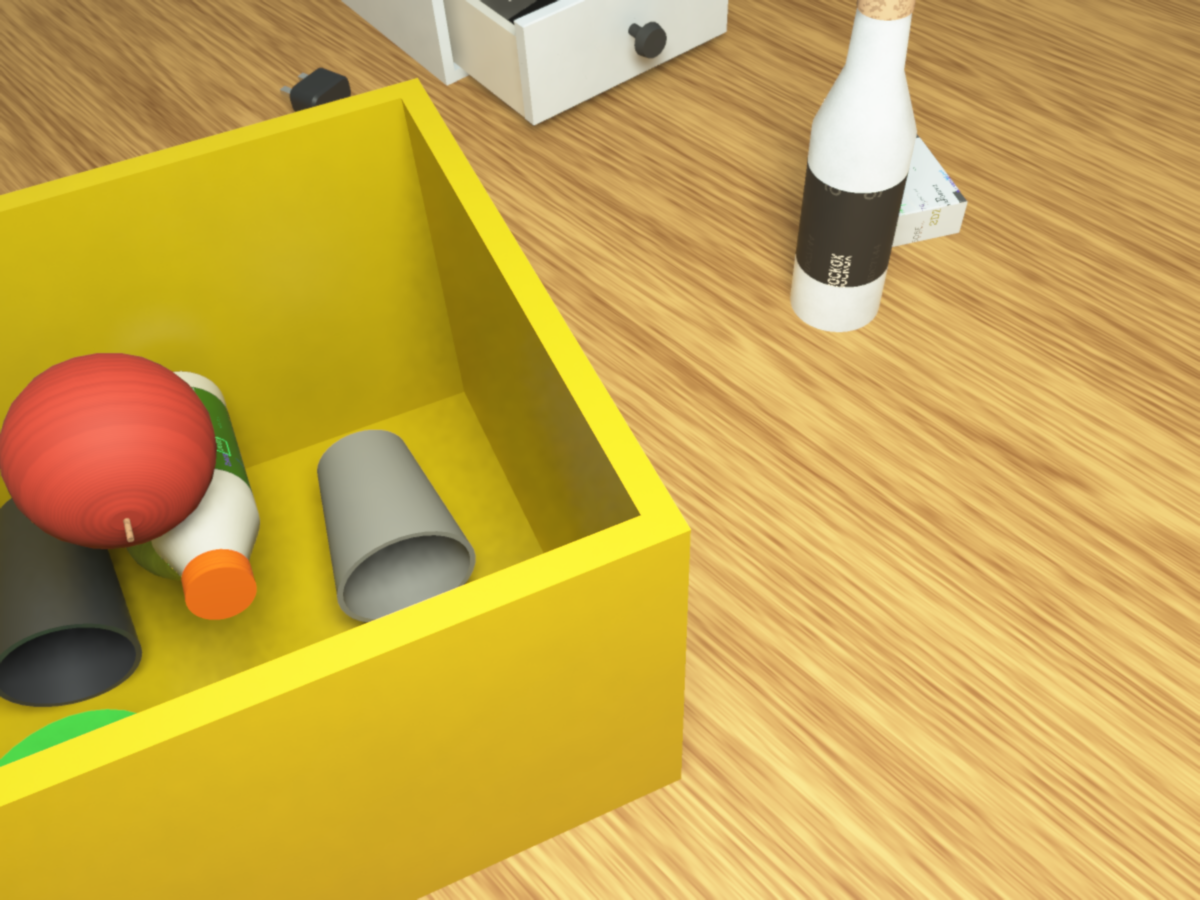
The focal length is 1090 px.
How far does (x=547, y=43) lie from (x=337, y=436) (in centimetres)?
35.1

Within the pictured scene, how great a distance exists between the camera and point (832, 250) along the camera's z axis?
0.671 m

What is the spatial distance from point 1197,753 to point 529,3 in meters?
0.789

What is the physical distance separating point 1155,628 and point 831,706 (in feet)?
0.595

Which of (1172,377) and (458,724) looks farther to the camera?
(1172,377)

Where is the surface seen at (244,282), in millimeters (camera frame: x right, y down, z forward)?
(-187, -88, 570)

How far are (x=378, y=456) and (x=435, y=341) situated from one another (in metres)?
0.101

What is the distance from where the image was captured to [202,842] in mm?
382

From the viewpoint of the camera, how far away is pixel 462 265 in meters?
0.534

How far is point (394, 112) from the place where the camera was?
53.4 cm

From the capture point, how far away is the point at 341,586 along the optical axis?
551 millimetres

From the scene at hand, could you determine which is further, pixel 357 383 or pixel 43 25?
pixel 43 25

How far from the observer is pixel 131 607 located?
61.0cm

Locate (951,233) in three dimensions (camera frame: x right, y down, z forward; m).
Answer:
(0.251, -0.155, 0.776)

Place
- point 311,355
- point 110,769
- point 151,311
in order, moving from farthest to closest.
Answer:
point 311,355 > point 151,311 > point 110,769

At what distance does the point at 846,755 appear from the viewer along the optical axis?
542mm

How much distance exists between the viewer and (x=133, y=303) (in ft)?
1.808
